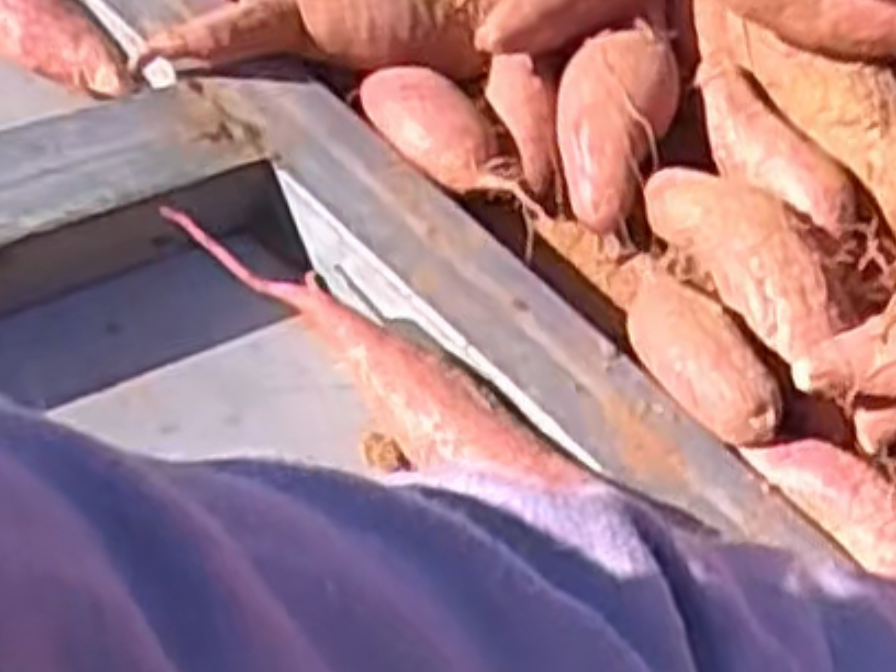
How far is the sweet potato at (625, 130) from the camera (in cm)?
62.3
